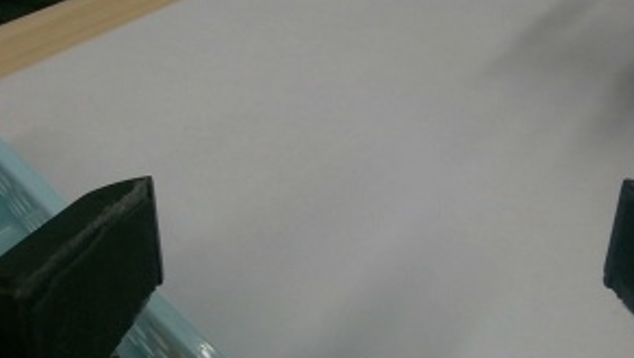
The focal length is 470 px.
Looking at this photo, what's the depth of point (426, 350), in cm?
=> 21.3 cm
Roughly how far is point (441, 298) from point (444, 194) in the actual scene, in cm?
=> 6.5 cm
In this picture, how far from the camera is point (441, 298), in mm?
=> 229 mm
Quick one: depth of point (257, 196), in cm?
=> 26.6 cm
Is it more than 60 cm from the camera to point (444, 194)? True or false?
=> False
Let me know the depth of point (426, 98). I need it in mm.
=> 322 mm
